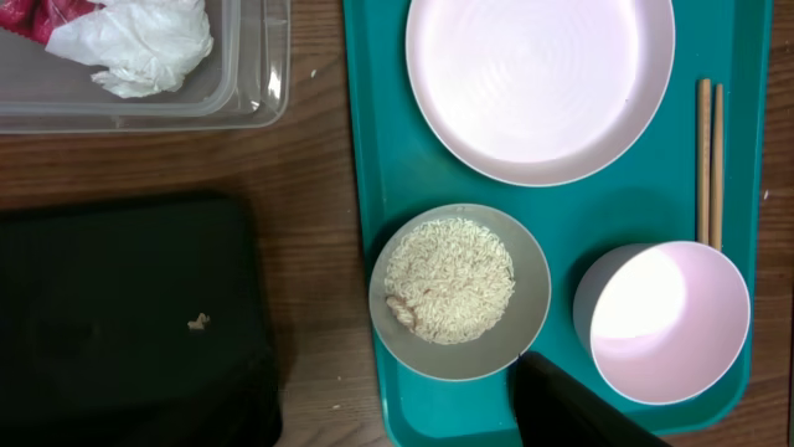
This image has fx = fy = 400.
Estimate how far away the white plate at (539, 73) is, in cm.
28.2
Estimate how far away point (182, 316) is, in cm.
29.2
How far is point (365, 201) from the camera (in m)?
0.284
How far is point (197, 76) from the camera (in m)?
0.271
